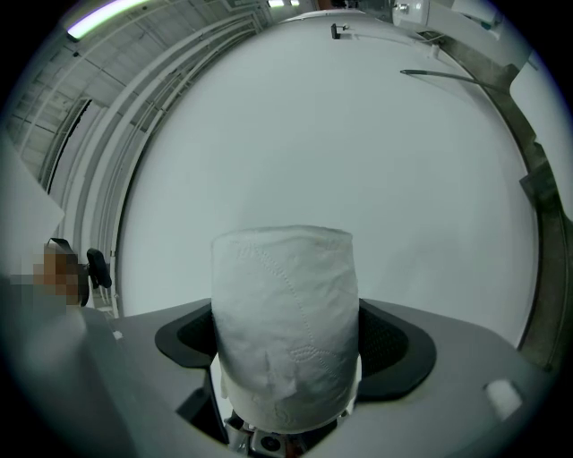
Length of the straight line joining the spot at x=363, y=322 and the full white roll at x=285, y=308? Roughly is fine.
0.05 metres

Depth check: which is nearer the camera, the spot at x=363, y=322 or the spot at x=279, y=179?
the spot at x=363, y=322

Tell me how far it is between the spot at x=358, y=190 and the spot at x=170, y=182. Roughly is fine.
0.50 metres

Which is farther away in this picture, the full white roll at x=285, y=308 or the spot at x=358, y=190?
the spot at x=358, y=190

